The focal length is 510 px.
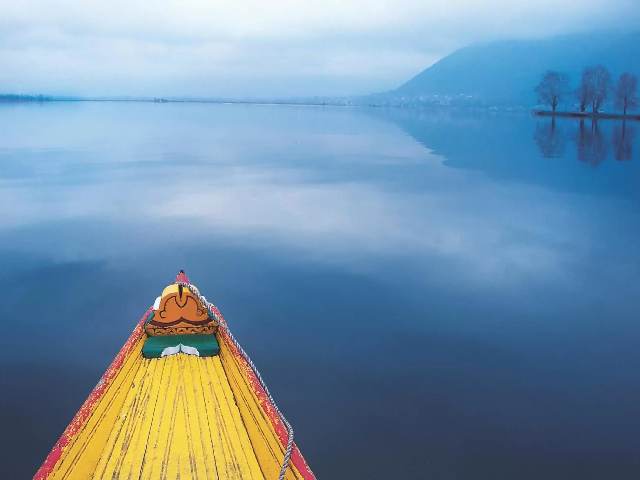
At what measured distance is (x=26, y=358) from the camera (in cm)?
835

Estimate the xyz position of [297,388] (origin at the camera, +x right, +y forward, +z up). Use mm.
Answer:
(-331, 7643, -2209)

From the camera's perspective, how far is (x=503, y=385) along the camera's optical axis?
25.6 ft

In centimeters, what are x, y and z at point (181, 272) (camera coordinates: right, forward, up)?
(-232, 852, -54)

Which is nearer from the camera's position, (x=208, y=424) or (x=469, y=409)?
(x=208, y=424)

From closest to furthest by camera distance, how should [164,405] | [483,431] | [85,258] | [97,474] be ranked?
1. [97,474]
2. [164,405]
3. [483,431]
4. [85,258]

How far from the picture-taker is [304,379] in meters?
7.87

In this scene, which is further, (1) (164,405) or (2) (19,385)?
(2) (19,385)

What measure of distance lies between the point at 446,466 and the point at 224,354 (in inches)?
120

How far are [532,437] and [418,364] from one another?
7.00 feet

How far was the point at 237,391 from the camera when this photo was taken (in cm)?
582

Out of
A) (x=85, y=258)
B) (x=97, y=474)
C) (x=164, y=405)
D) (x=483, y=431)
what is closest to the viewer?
(x=97, y=474)

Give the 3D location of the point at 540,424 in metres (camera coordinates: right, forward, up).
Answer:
(2.93, 6.88, -2.45)

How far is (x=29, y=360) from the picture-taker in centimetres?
827

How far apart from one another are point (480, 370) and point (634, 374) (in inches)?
91.9

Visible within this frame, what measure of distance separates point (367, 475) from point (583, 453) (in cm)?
270

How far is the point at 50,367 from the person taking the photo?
26.6ft

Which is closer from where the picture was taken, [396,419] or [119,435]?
[119,435]

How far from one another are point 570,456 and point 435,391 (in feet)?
6.28

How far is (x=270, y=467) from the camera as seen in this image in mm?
4503

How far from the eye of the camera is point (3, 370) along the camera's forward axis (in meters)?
7.94

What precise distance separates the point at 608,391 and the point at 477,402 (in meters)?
1.99

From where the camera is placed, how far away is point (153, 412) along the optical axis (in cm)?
542
